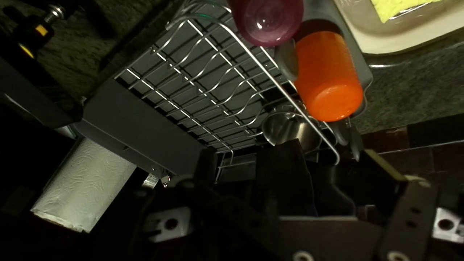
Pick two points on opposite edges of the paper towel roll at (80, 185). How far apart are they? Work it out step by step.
Real size: about 13.1 cm
Edges: (59, 170), (108, 206)
Size in pixels = sqrt((108 - 59)^2 + (206 - 170)^2) = 61 px
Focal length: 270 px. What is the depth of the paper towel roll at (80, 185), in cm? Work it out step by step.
Depth = focal length * real size / size in pixels = 270 * 13.1 / 61 = 58.0 cm
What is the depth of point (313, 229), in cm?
9.1
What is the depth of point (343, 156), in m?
0.42
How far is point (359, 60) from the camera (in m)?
0.39
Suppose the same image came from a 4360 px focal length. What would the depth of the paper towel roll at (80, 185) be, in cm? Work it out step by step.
Depth = focal length * real size / size in pixels = 4360 * 13.1 / 61 = 936.3 cm
